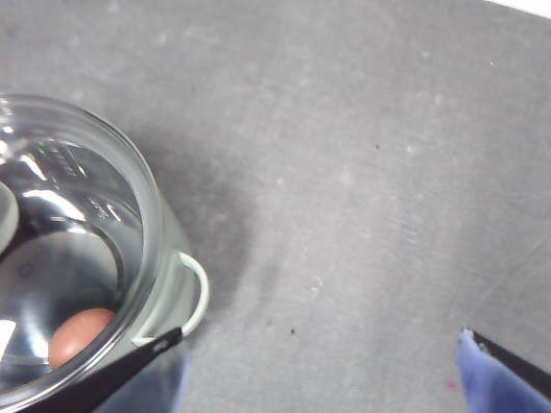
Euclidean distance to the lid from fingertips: 0.392 m
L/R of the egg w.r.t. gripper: Left
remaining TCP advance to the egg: 0.205 m
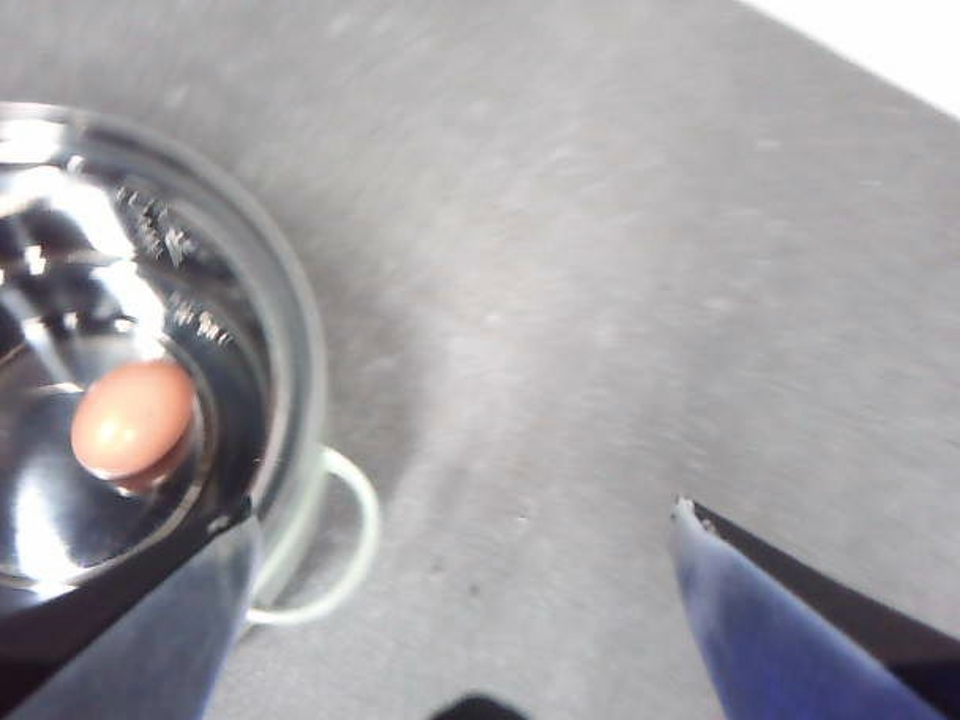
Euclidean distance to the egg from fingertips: 0.282 m
